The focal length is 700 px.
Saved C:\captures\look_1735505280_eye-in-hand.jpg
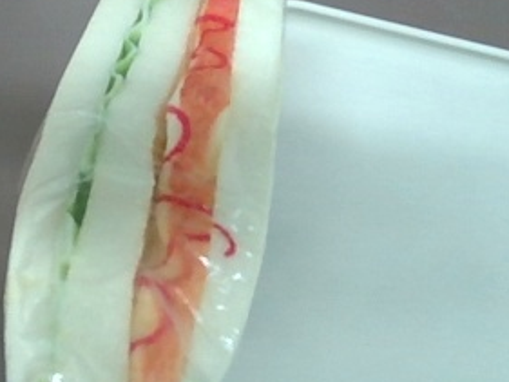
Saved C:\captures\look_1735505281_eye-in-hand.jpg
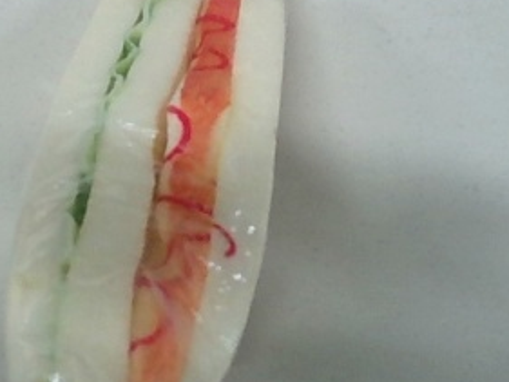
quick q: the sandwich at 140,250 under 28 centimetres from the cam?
Yes.
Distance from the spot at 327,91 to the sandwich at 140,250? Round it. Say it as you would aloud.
Ten centimetres.
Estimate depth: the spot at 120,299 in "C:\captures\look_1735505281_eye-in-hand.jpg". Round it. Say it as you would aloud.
Twelve centimetres.
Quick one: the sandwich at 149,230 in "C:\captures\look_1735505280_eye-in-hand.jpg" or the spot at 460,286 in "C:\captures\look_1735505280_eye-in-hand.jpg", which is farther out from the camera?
The spot at 460,286 in "C:\captures\look_1735505280_eye-in-hand.jpg".
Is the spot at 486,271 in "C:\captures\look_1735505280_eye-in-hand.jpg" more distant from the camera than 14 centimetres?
Yes.
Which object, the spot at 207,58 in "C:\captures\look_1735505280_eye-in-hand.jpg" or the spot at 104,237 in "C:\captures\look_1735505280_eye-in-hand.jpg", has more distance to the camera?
The spot at 207,58 in "C:\captures\look_1735505280_eye-in-hand.jpg".
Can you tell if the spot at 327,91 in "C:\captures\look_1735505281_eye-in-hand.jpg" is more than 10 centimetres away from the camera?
Yes.
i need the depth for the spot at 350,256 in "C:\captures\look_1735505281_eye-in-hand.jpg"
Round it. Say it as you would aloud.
Twenty-three centimetres.
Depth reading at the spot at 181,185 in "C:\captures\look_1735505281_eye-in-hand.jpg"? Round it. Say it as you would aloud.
Fourteen centimetres.
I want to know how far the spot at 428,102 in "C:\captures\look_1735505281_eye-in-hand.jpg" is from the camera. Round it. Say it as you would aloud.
Twenty-two centimetres.
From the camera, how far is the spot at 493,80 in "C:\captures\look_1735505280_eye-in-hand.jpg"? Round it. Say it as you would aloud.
Thirty-one centimetres.
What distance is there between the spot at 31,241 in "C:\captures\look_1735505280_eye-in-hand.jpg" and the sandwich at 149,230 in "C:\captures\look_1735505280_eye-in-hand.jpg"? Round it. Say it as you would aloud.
Two centimetres.
